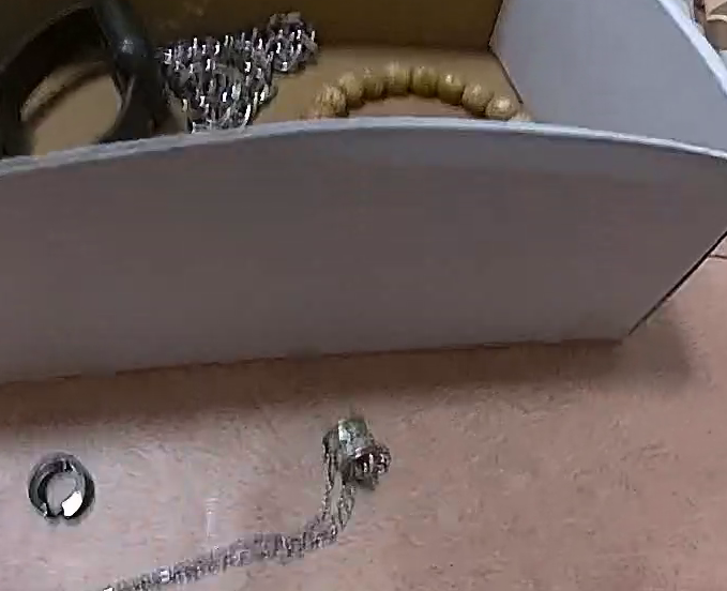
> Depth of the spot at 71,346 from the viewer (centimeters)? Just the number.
12.5
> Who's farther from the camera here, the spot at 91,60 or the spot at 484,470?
spot at 91,60
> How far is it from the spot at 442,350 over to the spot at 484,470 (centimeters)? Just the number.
3.0
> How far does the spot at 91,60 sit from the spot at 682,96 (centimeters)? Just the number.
16.9
